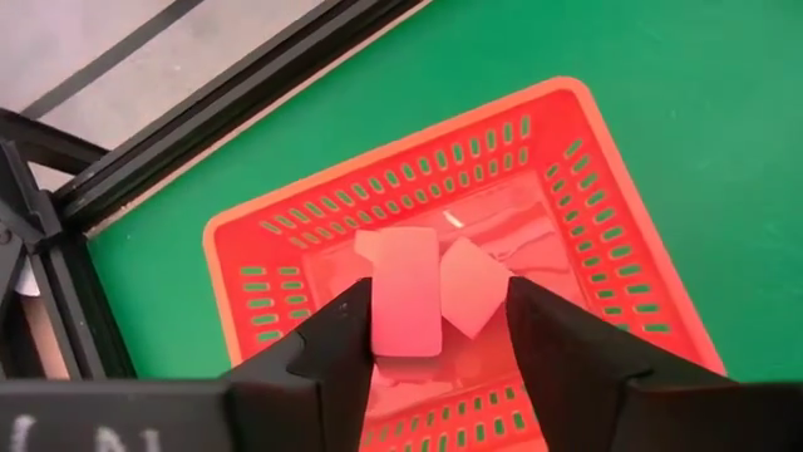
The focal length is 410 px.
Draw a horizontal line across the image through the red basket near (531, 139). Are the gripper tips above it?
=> No.
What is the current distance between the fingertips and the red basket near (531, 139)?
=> 92 mm, roughly.
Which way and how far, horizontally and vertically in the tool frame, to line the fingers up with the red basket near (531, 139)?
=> Move the gripper 42 mm to the right and 33 mm up.
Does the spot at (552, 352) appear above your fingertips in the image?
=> No.
